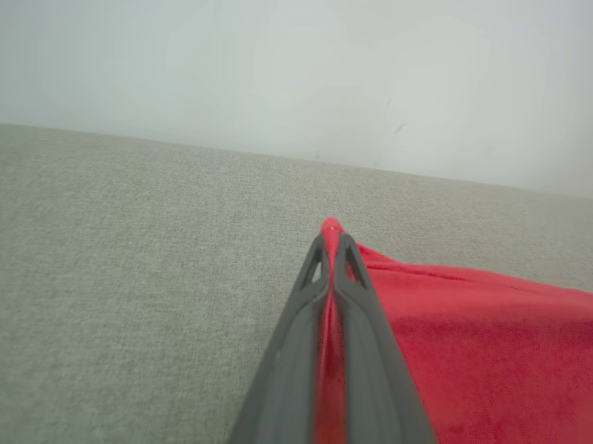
- Which is nearest the camera out of point <94, 218> and point <44, 106>?
= point <94, 218>
- how far away is point <272, 174> from the camera in this shot
Give it in centimeters. Digits only.
= 27.2
- How far is point <165, 118> away from point <299, 56> (centimeters)? Digits only.
= 19.7
- Depth of point <165, 118> from the viewer (centimeters)? Digits only.
= 42.3
- What depth would a depth sensor at the camera report for point <320, 71> (centimeters)? Digits only.
= 40.1
